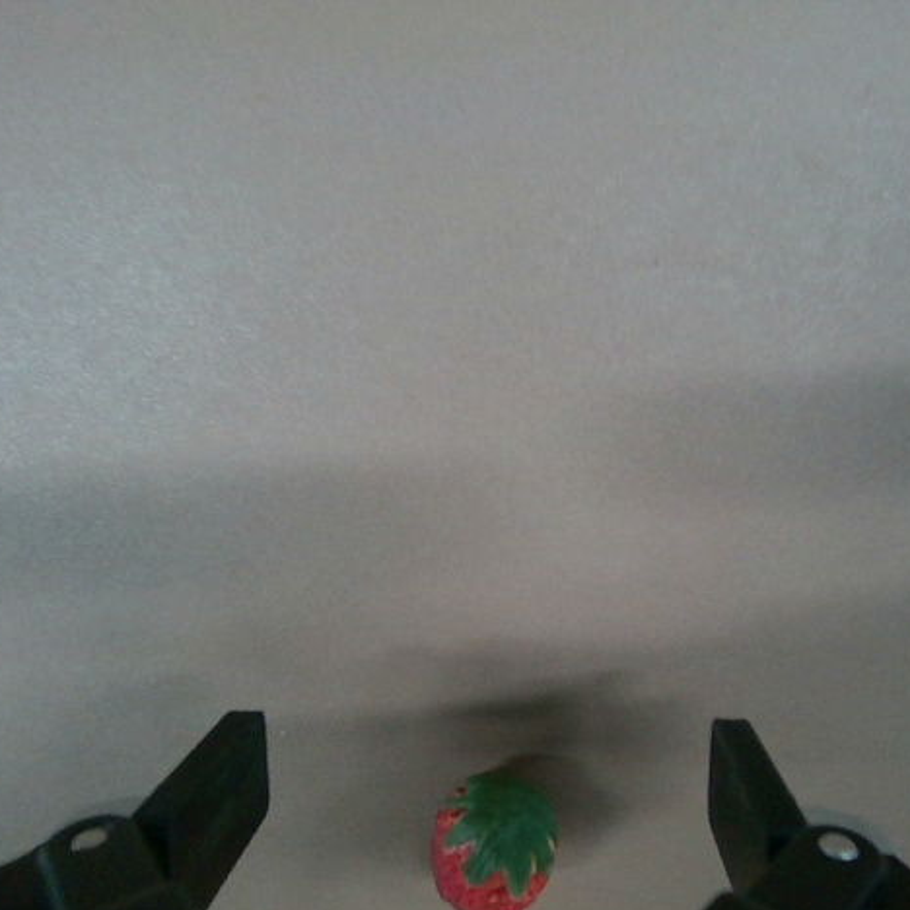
Q1. How far forward along the tool axis does the strawberry sit relative to the gripper's fingertips in centimetres?
A1. 0.6

Q2. What is the two-direction offset between the gripper axis and the strawberry in centimetres?
A2. 0.1 right, 2.4 down

